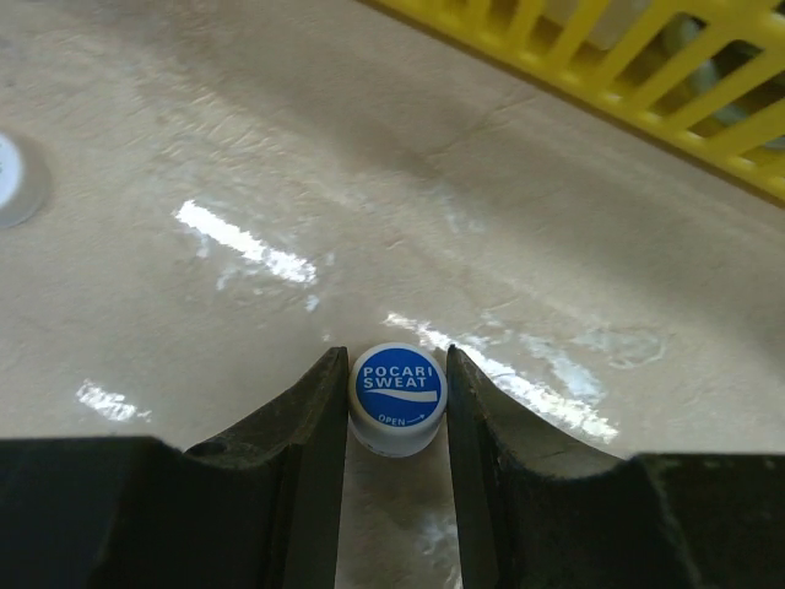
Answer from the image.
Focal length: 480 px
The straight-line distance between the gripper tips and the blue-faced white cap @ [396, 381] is 15 mm.
